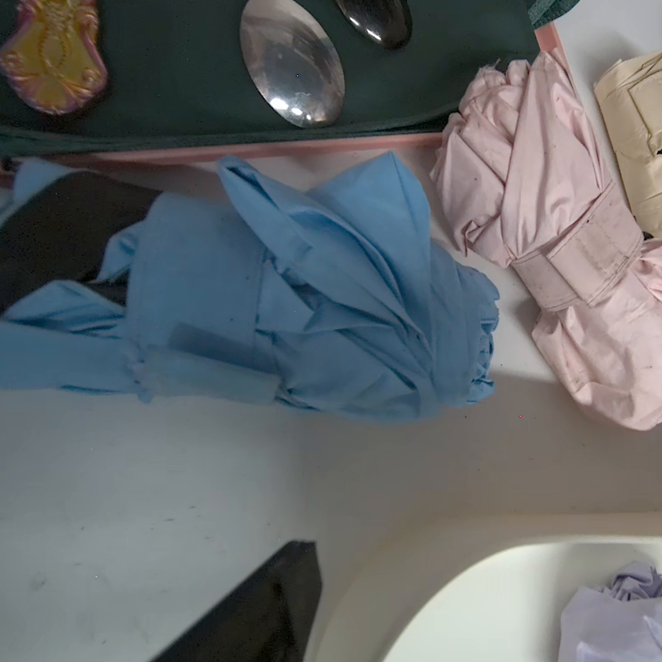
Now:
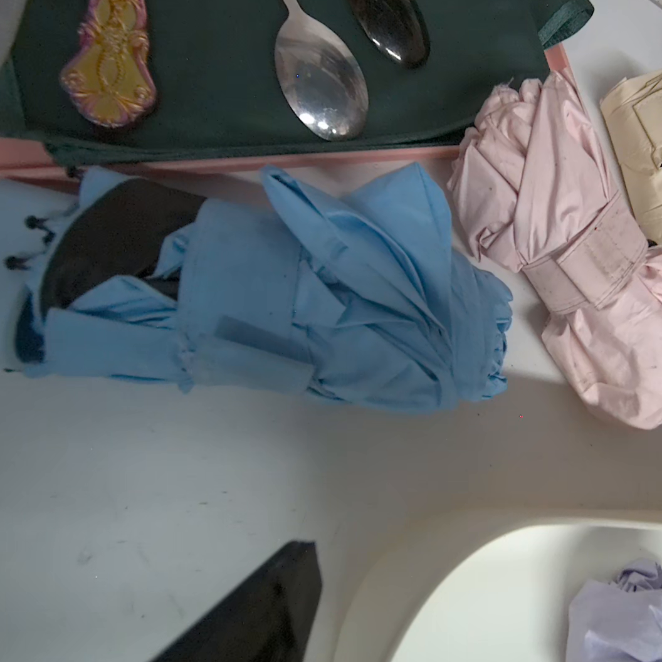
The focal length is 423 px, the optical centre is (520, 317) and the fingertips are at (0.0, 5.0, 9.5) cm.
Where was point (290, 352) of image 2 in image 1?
[252, 362]
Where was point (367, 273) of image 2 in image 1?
[336, 274]
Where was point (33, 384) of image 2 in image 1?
out of view
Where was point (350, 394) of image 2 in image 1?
[323, 403]
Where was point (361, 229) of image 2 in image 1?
[327, 227]
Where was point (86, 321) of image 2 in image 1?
[22, 331]
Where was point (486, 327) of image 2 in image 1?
[469, 329]
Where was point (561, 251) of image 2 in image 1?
[551, 245]
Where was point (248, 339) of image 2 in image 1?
[205, 349]
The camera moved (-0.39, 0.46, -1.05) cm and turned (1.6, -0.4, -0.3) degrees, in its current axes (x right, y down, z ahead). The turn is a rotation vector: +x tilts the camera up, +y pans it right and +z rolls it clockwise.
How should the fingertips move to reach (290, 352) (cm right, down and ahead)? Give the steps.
Match in image 1: (252, 362)
Lens distortion: small
Without the rotation = (252, 362) rotated by (-1.6, 0.4, 0.3) degrees = (255, 372)
Shift in x = 255 - 290 = -35 px
Pixels from centre = 255 - 520 = -265 px
Depth = (focal length × move right - pixels from centre × move ahead) / shift = (423 × (-0.39) - (-265) × (-1.05)) / (-35) = (-164.97 - 278.25) / (-35) = -443.22 / (-35) = 12.7 cm
Right of the camera = (x - centre x) × depth / focal length = (290 - 520) × 12.7 / 423 = -6.9 cm
Down from the camera = (y - centre y) × depth / focal length = (352 - 317) × 12.7 / 423 = 1.1 cm
From the fingertips = (right, down, depth) - fingertips = (-6.9, 1.1, 12.7) - (0.0, 5.0, 9.5) = (-6.9, -3.9, 3.2) cm
Would closing now pinch that exact spot? no
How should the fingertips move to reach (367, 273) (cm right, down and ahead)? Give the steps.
Match in image 1: (336, 274)
Lens distortion: small
Without the rotation = (336, 274) rotated by (-1.6, 0.4, 0.3) degrees = (340, 285)
Shift in x = 340 - 367 = -27 px
Pixels from centre = 340 - 520 = -180 px
Depth = (focal length × move right - pixels from centre × move ahead) / shift = (423 × (-0.39) - (-180) × (-1.05)) / (-27) = (-164.97 - 189) / (-27) = -353.97 / (-27) = 13.1 cm
Right of the camera = (x - centre x) × depth / focal length = (367 - 520) × 13.1 / 423 = -4.7 cm
Down from the camera = (y - centre y) × depth / focal length = (273 - 317) × 13.1 / 423 = -1.4 cm
From the fingertips = (right, down, depth) - fingertips = (-4.7, -1.4, 13.1) - (0.0, 5.0, 9.5) = (-4.7, -6.4, 3.6) cm
Would closing now pinch that exact spot? no
